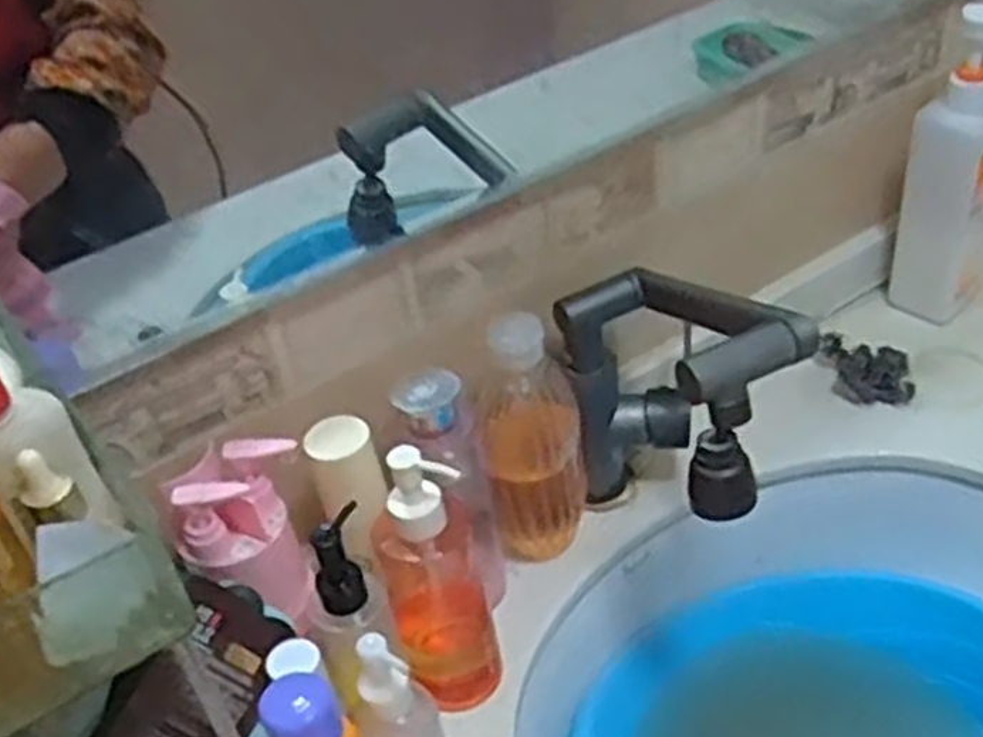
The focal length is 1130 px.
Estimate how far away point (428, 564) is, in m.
0.651
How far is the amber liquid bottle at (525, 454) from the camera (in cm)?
77.4
